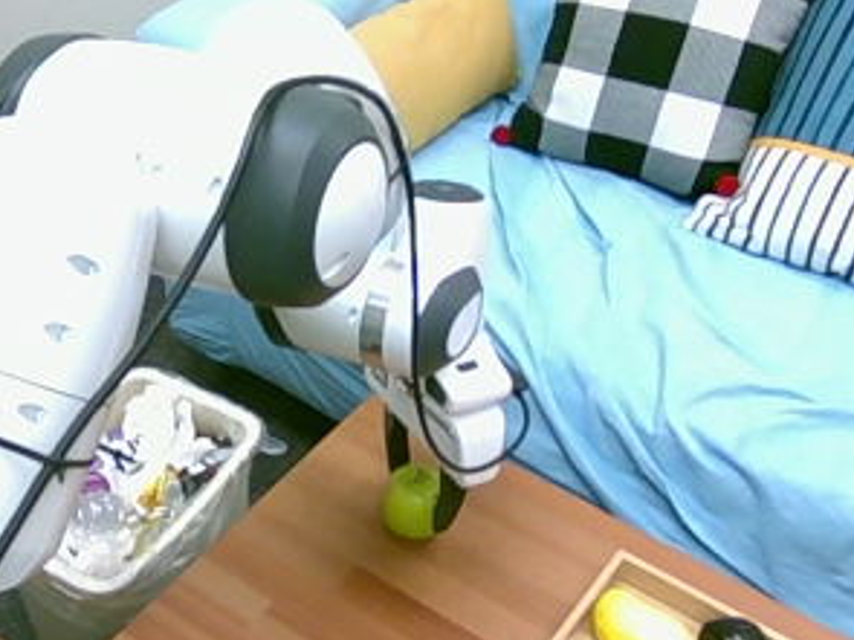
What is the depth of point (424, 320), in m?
0.886
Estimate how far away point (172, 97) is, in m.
0.526
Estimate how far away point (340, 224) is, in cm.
51.3
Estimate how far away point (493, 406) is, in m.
1.006
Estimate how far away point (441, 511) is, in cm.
110.7
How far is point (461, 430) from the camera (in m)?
0.995
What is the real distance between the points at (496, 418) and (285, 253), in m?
0.531
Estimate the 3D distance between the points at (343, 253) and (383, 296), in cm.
38.0
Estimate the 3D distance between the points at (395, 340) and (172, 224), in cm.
39.5
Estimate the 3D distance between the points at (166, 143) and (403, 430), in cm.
66.6
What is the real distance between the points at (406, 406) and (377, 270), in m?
0.221
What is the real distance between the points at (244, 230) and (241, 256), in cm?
1.4
